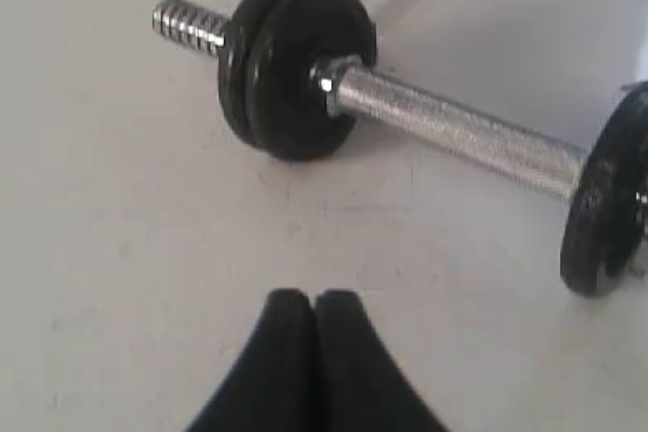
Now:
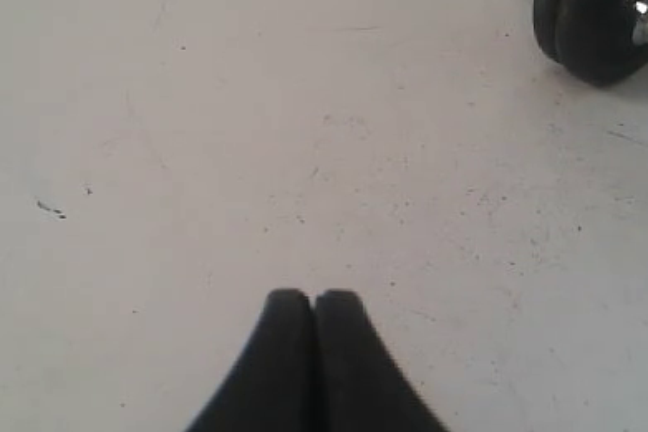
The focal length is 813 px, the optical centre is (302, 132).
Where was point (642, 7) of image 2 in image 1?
[326, 84]
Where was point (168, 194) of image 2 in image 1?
out of view
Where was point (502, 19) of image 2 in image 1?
[216, 110]
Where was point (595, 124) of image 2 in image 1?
[328, 207]
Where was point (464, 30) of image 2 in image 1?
[181, 141]
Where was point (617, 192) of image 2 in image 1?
[363, 284]
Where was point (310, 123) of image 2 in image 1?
[42, 341]
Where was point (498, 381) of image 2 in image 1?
out of view
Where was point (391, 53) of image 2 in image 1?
[112, 206]
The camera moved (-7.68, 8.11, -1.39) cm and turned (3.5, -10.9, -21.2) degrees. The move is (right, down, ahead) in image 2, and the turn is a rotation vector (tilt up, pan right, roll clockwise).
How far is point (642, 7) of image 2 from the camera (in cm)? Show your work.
Match in image 1: (326, 84)
Lens distortion: small
Without the rotation = (326, 84) rotated by (-3.5, 10.9, 21.2) degrees = (487, 173)
Parallax in y = 173 - 7 = 166 px
Pixels from centre = 173 - 132 = 41 px
Depth = (focal length * move down - pixels from centre * move ahead) / parallax = (813 * 8.11 - 41 * (-1.39)) / 166 = (6593.43 - (-56.99)) / 166 = 6650.42 / 166 = 40.1 cm
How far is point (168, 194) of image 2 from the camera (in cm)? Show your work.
Match in image 1: out of view, so can't triangulate
Estimated depth ≈ 32.7 cm
